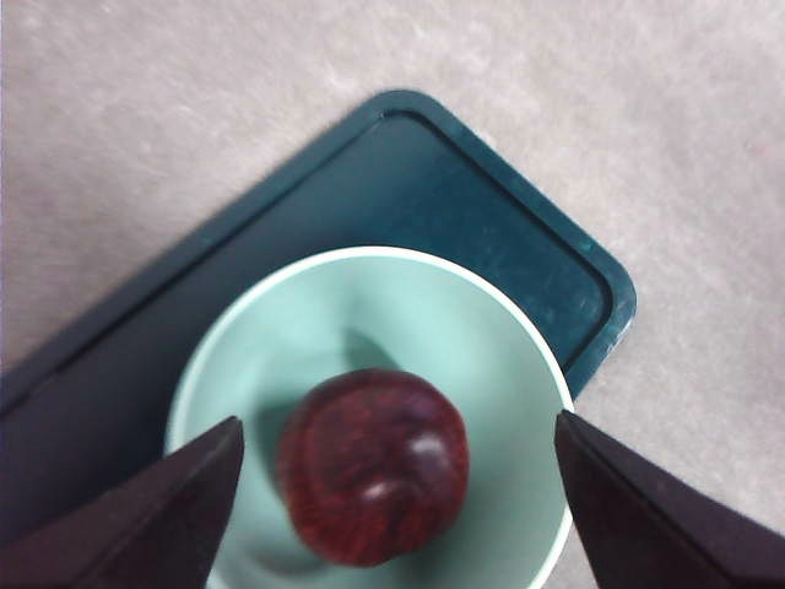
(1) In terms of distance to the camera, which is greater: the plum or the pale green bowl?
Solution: the pale green bowl
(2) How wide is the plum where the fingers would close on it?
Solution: approximately 60 mm
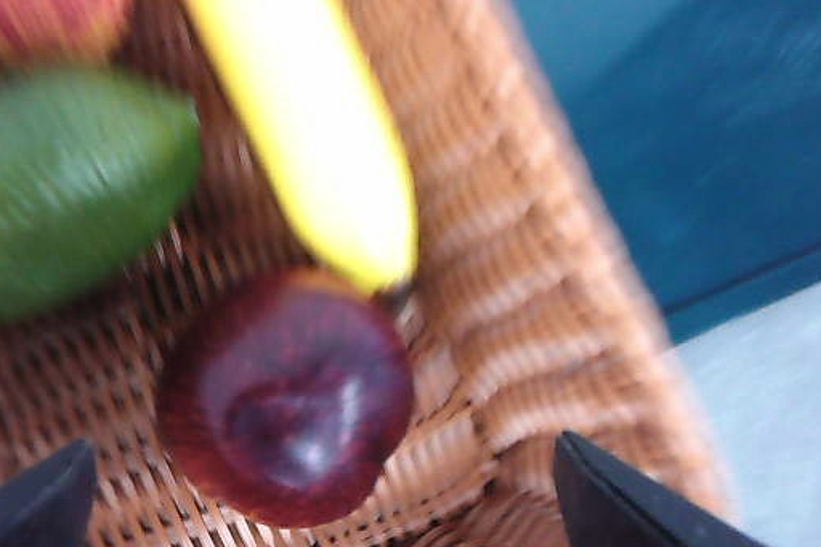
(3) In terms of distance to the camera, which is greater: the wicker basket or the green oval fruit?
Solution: the wicker basket
